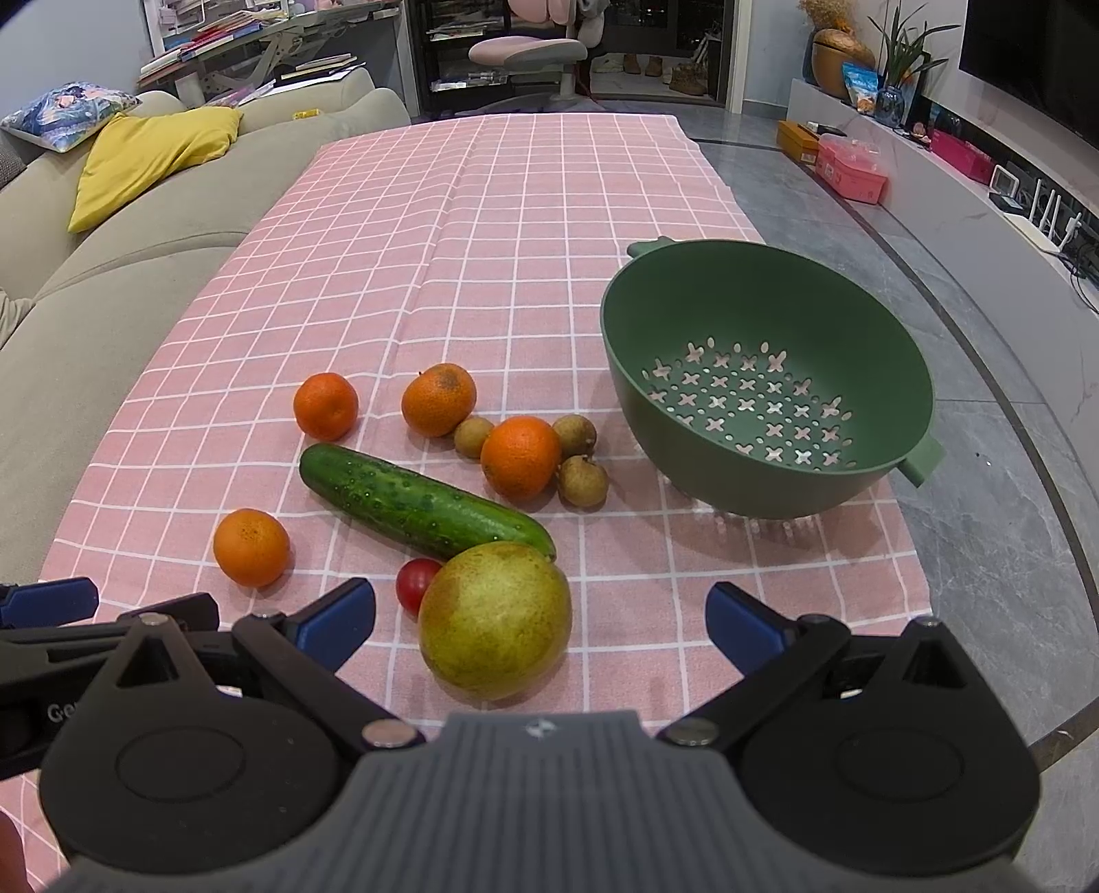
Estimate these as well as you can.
So which is further, the orange at [249, 540] or the yellow-green fruit at [498, 606]?
The orange lies farther out.
Tell me the width of the yellow-green fruit at [498, 606] in the real world. [centimeters]
It's about 5.9 centimeters across.
Find the distance between the cucumber at [406, 507] and the yellow-green fruit at [498, 606]. [centimeters]
Approximately 8.5 centimeters.
What's the straight distance from the green colander at [768, 385] over to the orange at [249, 540], in centimeters?
It comes to 34.5 centimeters.
In this picture, how far from the camera is the green colander, in centimeters?
The camera is 33.9 centimeters from the green colander.
